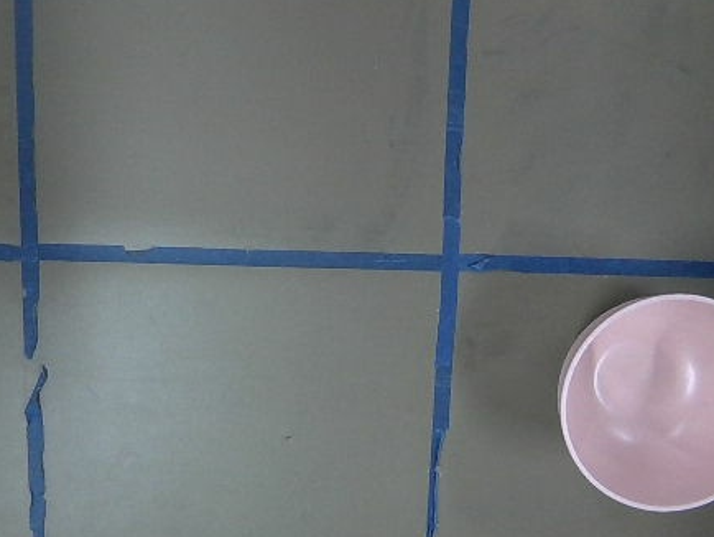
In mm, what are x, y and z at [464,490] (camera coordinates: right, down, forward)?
(66, 136, 465)

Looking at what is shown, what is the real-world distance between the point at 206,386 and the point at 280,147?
0.147 m

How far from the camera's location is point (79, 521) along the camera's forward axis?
0.463 meters

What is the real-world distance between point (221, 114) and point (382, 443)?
21.5 cm

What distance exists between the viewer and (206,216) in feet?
1.447

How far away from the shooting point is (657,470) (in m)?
0.435

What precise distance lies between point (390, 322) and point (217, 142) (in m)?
0.143

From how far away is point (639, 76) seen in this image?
1.426 ft

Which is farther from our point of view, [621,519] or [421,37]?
[621,519]

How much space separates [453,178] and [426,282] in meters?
0.062

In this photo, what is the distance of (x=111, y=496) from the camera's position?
46.1cm

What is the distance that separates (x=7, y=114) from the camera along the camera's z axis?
1.420ft

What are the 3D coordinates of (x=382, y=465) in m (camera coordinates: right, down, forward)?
(0.016, 0.120, 0.461)

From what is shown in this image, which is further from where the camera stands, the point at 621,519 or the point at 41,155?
the point at 621,519

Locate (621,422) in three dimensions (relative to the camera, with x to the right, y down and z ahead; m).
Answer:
(0.159, 0.092, 0.455)

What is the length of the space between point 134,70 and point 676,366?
0.357 m

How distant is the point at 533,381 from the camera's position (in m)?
0.458

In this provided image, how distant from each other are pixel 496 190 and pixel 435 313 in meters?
0.080

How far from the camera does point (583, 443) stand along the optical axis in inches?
16.90

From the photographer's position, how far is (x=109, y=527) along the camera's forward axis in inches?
18.27
